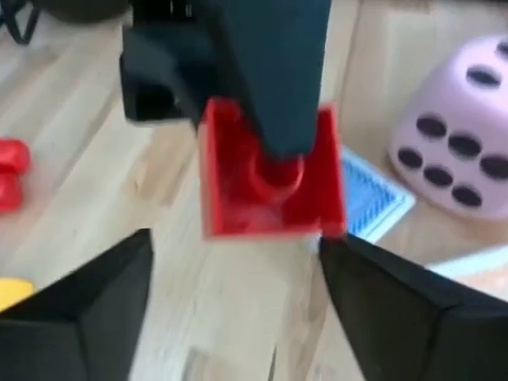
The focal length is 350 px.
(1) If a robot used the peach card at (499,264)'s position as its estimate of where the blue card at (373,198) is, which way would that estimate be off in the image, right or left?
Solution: right
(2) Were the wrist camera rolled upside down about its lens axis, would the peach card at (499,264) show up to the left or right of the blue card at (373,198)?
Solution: left
